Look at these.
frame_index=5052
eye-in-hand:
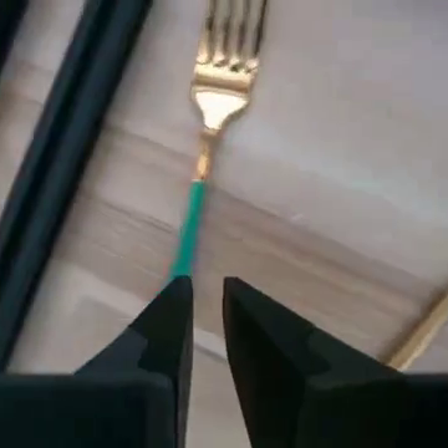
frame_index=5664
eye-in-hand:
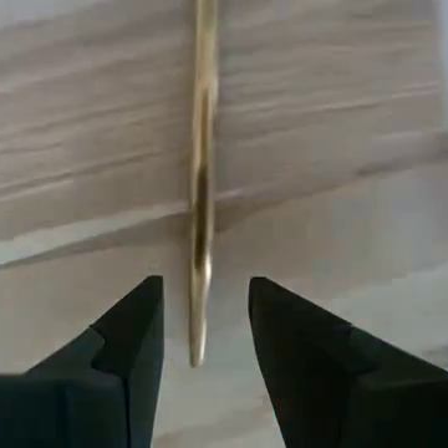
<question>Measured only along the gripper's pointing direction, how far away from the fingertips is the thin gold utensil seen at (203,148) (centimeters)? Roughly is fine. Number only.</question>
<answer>3</answer>
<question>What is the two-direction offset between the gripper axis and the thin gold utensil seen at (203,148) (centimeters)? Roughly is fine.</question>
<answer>left: 0 / up: 4</answer>
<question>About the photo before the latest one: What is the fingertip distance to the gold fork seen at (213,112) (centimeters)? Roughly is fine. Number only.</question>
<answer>10</answer>
